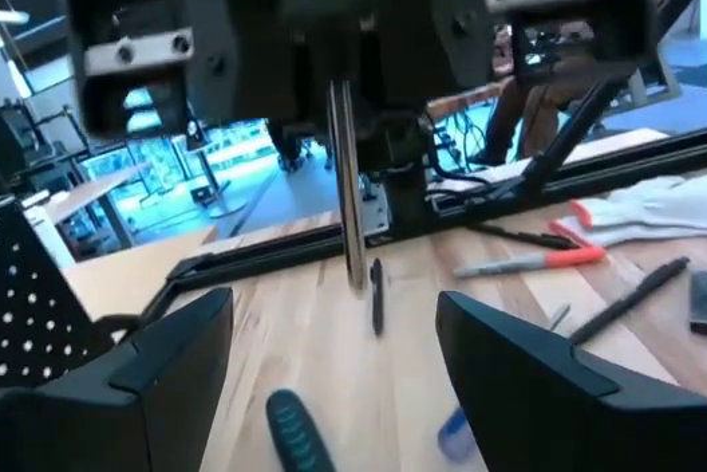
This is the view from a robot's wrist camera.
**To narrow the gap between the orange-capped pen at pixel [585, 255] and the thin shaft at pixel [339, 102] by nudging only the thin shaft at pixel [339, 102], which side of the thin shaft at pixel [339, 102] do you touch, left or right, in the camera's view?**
Left

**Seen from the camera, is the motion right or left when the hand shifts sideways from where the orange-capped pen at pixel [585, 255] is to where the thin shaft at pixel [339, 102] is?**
Left

